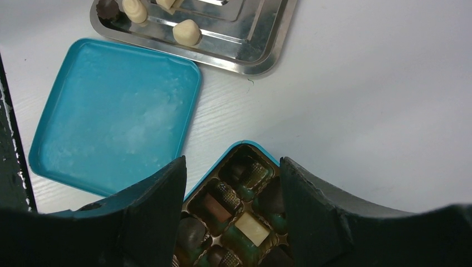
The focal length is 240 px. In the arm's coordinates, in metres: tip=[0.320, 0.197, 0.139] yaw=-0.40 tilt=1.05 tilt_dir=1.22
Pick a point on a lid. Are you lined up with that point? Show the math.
Lid: at (112, 129)
Going straight down, the gripper lands at: (241, 166)
Offset right in the picture: about -0.163 m
Offset up in the picture: about 0.046 m
Picture right, in the arm's axes = (cos(yaw), sin(yaw)) = (cos(-0.40), sin(-0.40)) = (0.921, -0.389)
Picture up, in the arm's axes = (-sin(yaw), cos(yaw)) = (0.389, 0.921)
Move = offset right * picture right + offset up * picture up = -0.163 * (0.921, -0.389) + 0.046 * (0.389, 0.921) = (-0.132, 0.106) m
New position = tip + move = (0.320, 0.197) + (-0.132, 0.106) = (0.188, 0.303) m
Distance to move = sqrt((-0.132)^2 + 0.106^2) = 0.169 m
Lined up (within 0.02 m)? 0.169 >= 0.02, so no
